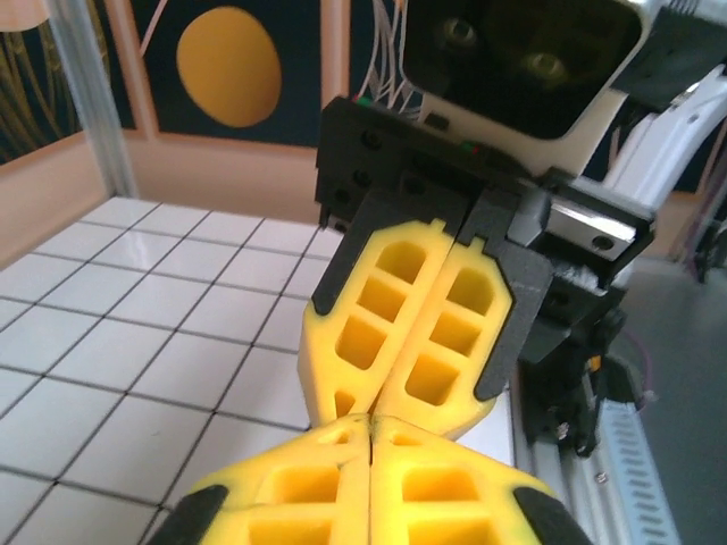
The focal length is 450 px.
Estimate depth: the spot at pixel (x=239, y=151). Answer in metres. 0.799
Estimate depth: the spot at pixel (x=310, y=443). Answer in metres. 0.077
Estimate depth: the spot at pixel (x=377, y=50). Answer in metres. 0.664
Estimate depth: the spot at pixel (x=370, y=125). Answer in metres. 0.128
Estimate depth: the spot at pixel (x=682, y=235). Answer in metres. 0.709
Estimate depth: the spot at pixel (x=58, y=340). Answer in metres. 0.528
